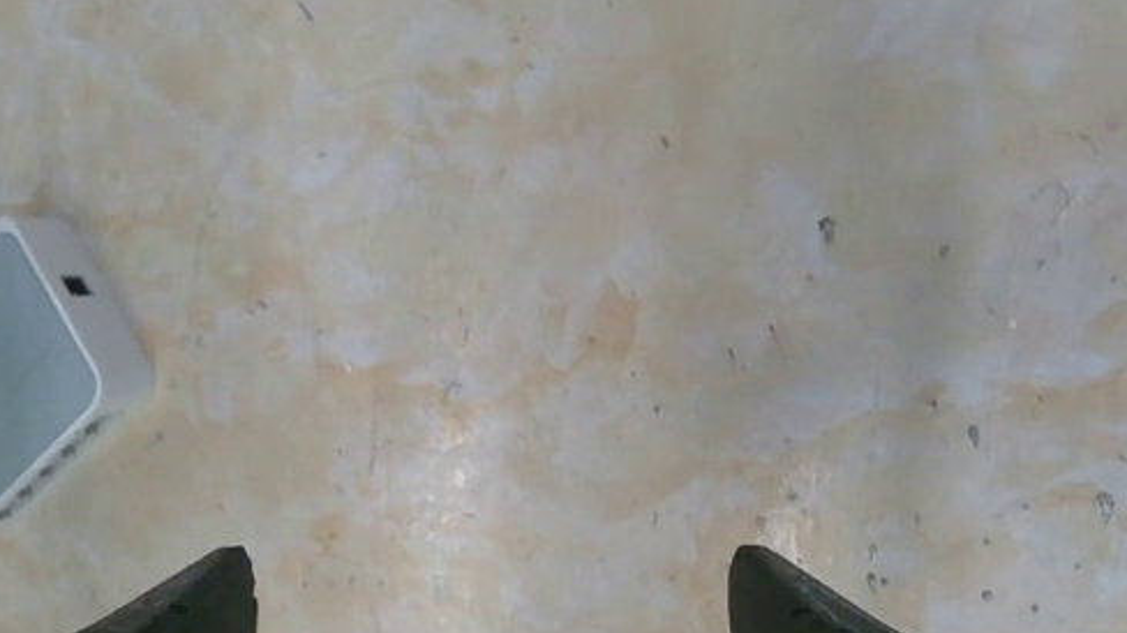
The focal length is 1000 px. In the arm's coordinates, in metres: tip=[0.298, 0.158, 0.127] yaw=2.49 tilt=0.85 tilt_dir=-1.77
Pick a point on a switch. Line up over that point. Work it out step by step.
Switch: pixel (12, 373)
Where the gripper would land: (703, 457)
Gap right in the picture ~ -0.223 m
Gap up in the picture ~ 0.015 m
Picture right, in the arm's axes = (cos(yaw), sin(yaw)) = (cos(2.49), sin(2.49)) = (-0.795, 0.606)
Picture up, in the arm's axes = (-sin(yaw), cos(yaw)) = (-0.606, -0.795)
Move = gap right * picture right + gap up * picture up = -0.223 * (-0.795, 0.606) + 0.015 * (-0.606, -0.795) = (0.168, -0.147) m
Target = tip + move = (0.298, 0.158) + (0.168, -0.147) = (0.466, 0.011) m
Length of the move = sqrt(0.168**2 + (-0.147)**2) = 0.223 m
Already lined up (within 0.02 m)? 0.223 >= 0.02, so no
